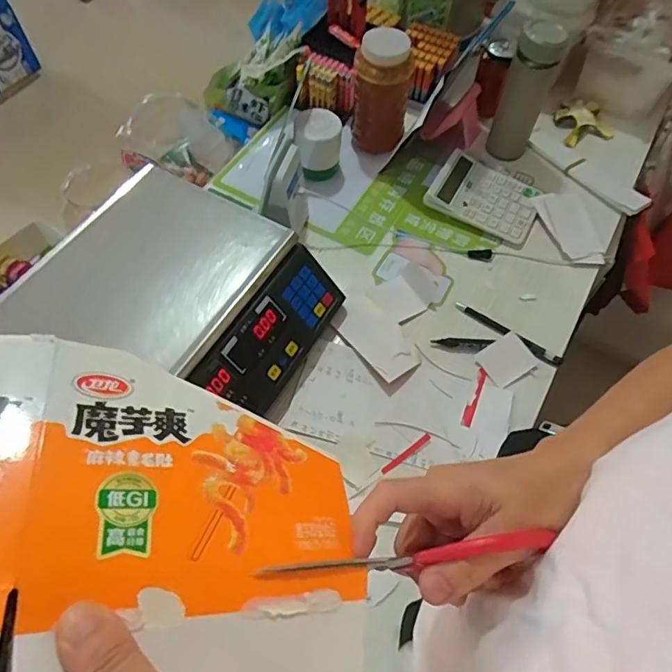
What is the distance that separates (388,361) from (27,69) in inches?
87.38

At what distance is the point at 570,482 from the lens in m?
0.28

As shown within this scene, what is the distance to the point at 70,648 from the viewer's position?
0.20m

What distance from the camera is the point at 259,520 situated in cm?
26.5

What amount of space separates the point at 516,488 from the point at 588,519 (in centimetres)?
3.9

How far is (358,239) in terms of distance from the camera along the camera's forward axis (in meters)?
0.78

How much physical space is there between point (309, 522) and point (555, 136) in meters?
0.85

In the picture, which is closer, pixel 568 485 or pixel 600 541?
pixel 600 541

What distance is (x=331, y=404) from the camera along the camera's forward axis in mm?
647

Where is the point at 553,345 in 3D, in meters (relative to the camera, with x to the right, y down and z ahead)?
(0.289, 0.013, 0.686)

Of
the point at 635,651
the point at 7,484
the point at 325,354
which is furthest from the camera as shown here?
the point at 325,354

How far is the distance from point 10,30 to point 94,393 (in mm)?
2332

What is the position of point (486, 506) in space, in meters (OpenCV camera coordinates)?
(0.080, 0.091, 0.275)

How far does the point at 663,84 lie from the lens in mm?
886

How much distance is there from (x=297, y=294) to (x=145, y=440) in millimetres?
396

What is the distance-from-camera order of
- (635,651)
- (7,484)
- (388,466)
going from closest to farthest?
1. (635,651)
2. (7,484)
3. (388,466)

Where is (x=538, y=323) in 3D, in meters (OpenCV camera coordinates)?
(0.277, -0.017, 0.707)

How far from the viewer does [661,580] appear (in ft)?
0.68

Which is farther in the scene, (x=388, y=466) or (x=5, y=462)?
(x=388, y=466)

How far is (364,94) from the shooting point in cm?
77.9

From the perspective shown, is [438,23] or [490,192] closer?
[490,192]

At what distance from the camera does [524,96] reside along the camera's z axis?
92.2cm

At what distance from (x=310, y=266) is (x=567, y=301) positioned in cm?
37.1
